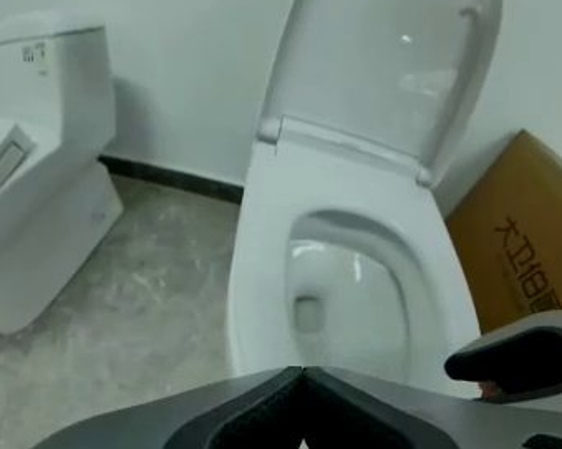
[request] Which is farther out, the point at (x=143, y=37) or the point at (x=405, y=86)?
[reply] the point at (x=143, y=37)
[request] Depth to the white toilet at (x=340, y=262), please. I need it in cm.
[reply] 52.8 cm
[request] How far is the point at (x=143, y=37) away from the white toilet at (x=340, y=262) in cm?
[reply] 82.2 cm
[request] Depth difference? the point at (x=206, y=25) vs. the point at (x=435, y=333). I need it in cm.
[reply] 26.0 cm
[request] distance from camera to the point at (x=211, y=371) in cm?
[reply] 56.7 cm
